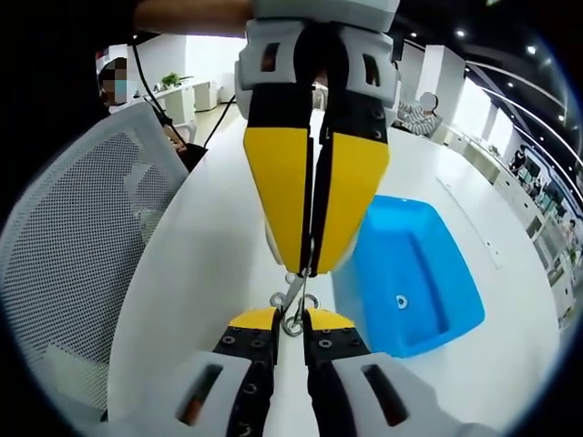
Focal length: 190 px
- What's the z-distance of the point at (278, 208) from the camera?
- Approximately 5.8 cm.
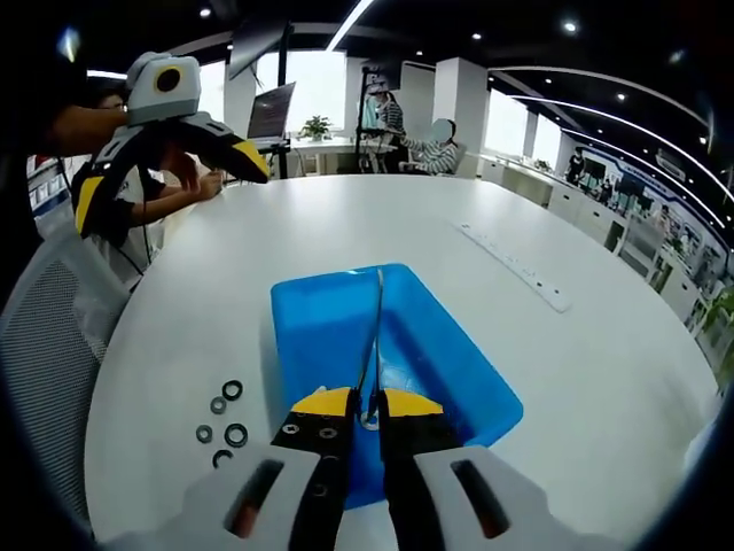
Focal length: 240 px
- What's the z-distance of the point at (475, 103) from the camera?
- Approximately 316.8 cm.
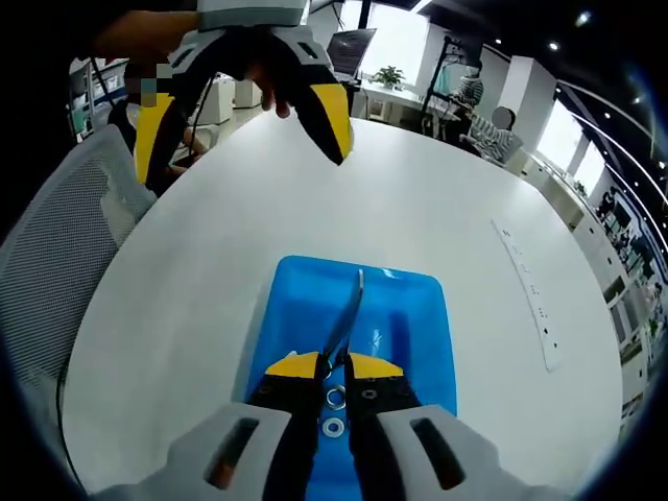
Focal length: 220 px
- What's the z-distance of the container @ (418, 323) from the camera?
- Approximately 16.5 cm.
